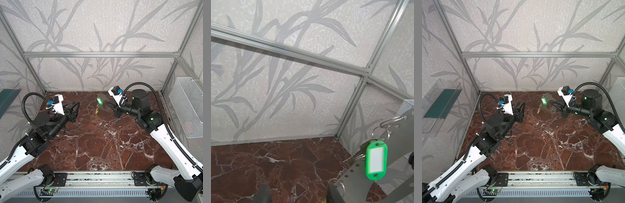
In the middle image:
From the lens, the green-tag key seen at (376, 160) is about 6.7 inches away.
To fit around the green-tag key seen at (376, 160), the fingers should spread 0.9 inches.
